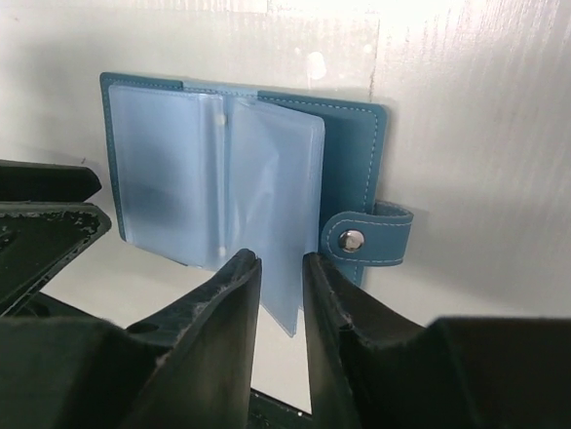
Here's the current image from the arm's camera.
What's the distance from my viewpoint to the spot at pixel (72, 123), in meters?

0.232m

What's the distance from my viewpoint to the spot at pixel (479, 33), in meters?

0.130m

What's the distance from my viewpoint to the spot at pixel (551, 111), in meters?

0.129m

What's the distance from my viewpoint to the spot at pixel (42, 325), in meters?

0.033m

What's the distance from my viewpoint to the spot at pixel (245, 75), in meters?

0.173m

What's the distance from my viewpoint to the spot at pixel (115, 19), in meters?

0.192m

